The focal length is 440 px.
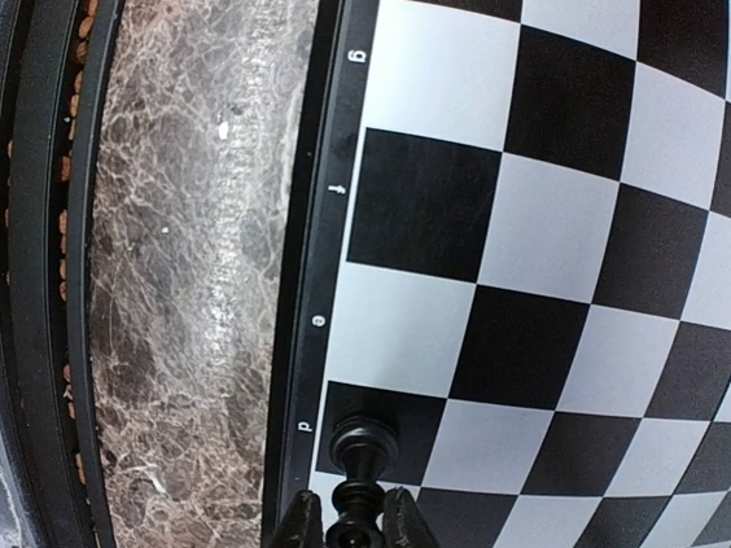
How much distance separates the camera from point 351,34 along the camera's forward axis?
0.297 feet

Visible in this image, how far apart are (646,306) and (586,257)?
0.02 m

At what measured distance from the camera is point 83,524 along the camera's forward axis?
16.1 cm

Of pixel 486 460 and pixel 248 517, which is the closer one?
pixel 486 460

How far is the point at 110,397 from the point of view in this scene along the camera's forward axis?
137 millimetres

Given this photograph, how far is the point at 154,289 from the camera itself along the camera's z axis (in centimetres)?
12.6

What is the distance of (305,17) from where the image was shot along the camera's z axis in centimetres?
10.4

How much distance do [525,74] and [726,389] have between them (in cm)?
11.7

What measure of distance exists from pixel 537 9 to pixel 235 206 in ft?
0.31

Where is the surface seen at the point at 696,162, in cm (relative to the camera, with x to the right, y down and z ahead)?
(8.8, -3.0, 9.3)

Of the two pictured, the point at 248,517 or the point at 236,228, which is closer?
the point at 236,228

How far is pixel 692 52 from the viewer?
0.09 metres

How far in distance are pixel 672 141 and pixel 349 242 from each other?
0.09 meters

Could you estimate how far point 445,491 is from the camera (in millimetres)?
120

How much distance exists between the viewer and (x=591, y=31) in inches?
3.42

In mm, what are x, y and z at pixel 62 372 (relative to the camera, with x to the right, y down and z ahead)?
(-116, 37, 140)

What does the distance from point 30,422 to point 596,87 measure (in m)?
0.23

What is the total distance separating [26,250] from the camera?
0.407 feet

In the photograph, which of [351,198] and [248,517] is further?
[248,517]

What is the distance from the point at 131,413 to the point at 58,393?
1.42 inches

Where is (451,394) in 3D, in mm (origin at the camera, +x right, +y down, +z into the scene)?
(23, 31, 111)
